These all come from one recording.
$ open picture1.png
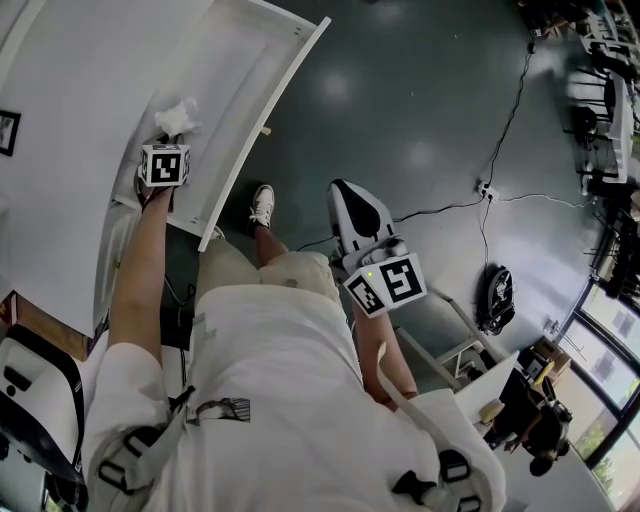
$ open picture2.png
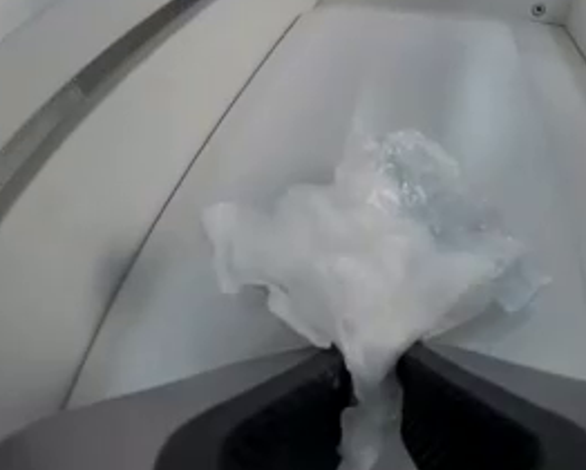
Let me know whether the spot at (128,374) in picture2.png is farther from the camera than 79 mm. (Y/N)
Y.
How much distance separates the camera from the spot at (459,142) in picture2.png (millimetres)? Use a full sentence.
The spot at (459,142) in picture2.png is at a depth of 173 mm.
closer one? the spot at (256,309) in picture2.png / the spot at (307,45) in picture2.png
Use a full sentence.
Between the spot at (307,45) in picture2.png and the spot at (256,309) in picture2.png, the nearer to the camera turns out to be the spot at (256,309) in picture2.png.
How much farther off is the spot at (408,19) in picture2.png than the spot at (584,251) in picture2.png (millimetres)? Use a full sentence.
Subtracting the depth of the spot at (584,251) in picture2.png from that of the spot at (408,19) in picture2.png gives 146 mm.
